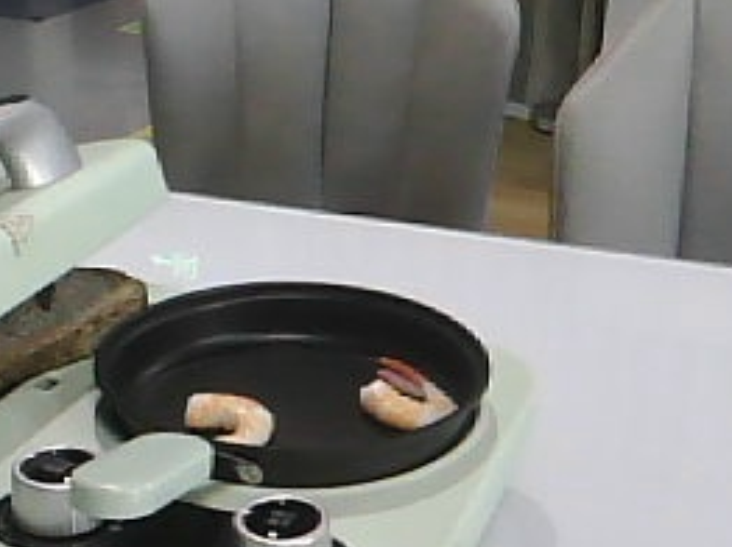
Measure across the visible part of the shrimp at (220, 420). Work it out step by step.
True span ≈ 3.5 cm
Edge pixels: (185, 420), (272, 420)
Span in the image = 272 - 185 = 87 px
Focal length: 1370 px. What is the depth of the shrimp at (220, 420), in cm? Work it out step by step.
Depth = focal length * true span / span in the image = 1370 * 3.5 / 87 = 55.1 cm
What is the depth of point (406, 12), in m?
1.812
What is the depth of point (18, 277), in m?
0.535
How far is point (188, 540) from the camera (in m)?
0.470
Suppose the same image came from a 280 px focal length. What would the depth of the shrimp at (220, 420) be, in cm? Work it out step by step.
Depth = focal length * true span / span in the image = 280 * 3.5 / 87 = 11.3 cm
